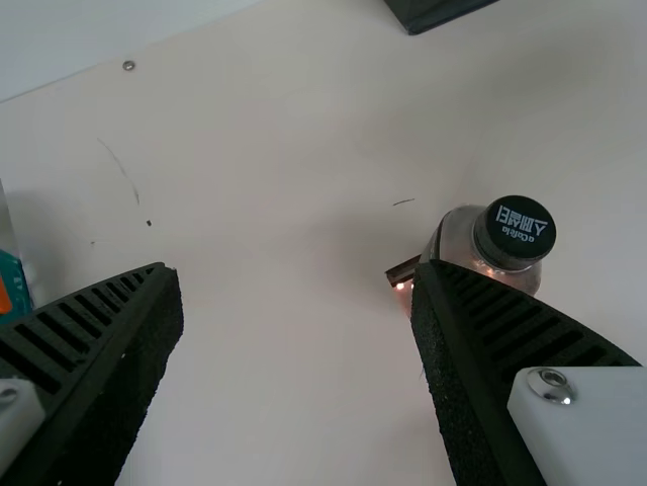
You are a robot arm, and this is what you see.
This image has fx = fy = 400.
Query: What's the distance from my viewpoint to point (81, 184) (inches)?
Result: 16.2 inches.
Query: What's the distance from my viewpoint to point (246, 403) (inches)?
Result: 13.3 inches.
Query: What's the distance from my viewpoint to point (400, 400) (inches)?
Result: 13.2 inches.
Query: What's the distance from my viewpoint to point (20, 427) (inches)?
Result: 2.4 inches.
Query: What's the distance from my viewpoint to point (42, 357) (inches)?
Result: 3.0 inches.
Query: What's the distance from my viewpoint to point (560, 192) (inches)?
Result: 15.5 inches.
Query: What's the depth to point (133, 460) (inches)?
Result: 12.8 inches.
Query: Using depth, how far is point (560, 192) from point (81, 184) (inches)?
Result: 19.5 inches.
